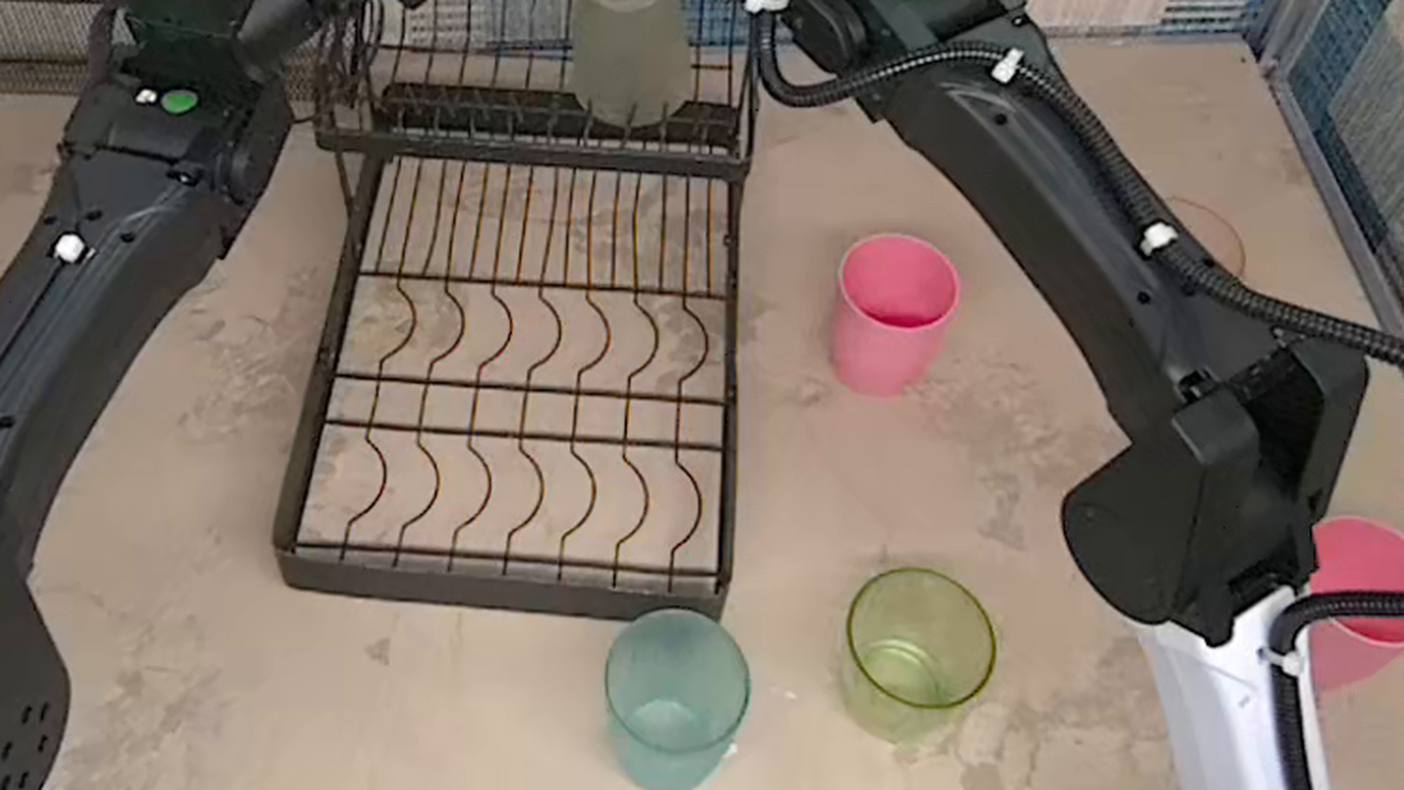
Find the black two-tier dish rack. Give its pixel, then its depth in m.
(522, 363), 1.015 m
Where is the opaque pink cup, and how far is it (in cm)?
(891, 322), 93.4 cm
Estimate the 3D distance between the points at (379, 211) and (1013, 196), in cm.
59.6
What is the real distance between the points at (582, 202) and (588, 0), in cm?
26.6
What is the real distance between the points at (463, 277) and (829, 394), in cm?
27.9
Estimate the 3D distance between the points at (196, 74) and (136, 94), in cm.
3.0
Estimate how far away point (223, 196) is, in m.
0.615
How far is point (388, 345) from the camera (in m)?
1.026
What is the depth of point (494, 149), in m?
0.844
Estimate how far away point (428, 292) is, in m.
1.065
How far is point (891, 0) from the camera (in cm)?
62.5
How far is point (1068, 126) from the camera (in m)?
0.597
